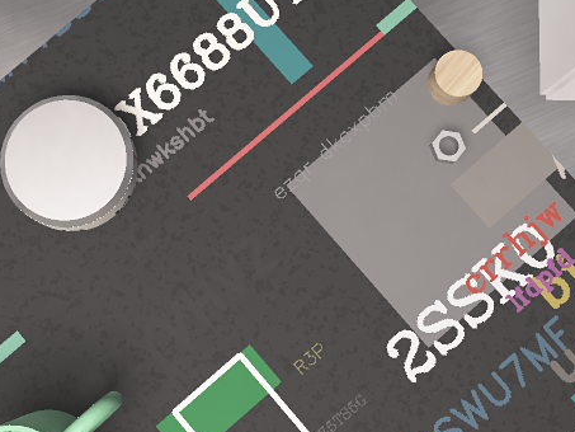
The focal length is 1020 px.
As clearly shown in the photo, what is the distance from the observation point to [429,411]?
0.665 metres

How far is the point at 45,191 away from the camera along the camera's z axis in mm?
635

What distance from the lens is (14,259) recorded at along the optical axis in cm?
66.4

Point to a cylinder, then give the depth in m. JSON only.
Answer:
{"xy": [455, 78], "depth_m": 0.662}

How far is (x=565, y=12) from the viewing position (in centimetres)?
64.0

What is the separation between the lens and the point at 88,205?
635 millimetres

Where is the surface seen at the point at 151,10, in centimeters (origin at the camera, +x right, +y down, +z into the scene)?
(-9.2, -13.9, 68.6)

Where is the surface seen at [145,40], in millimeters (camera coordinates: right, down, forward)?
(-96, -119, 684)

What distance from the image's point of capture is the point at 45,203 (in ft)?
2.080

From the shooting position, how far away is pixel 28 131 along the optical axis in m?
0.638

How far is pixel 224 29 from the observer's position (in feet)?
2.253

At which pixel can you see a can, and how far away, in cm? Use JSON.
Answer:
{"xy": [69, 163], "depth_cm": 63.7}

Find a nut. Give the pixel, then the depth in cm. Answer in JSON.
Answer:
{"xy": [455, 140], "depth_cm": 67.8}
